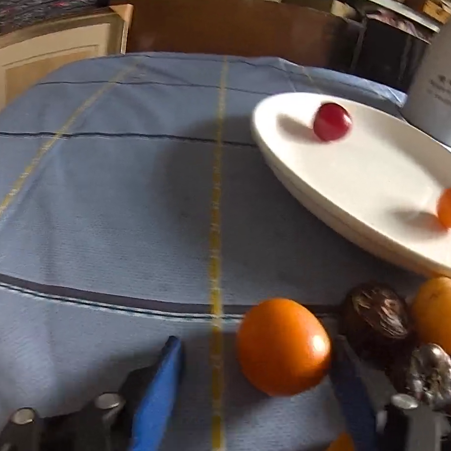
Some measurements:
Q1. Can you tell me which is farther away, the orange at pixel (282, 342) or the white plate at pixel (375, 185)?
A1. white plate

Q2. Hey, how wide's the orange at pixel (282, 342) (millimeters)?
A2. 35

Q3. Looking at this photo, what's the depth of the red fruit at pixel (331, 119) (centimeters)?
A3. 24.7

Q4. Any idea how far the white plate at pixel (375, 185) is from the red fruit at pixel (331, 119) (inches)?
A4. 2.9

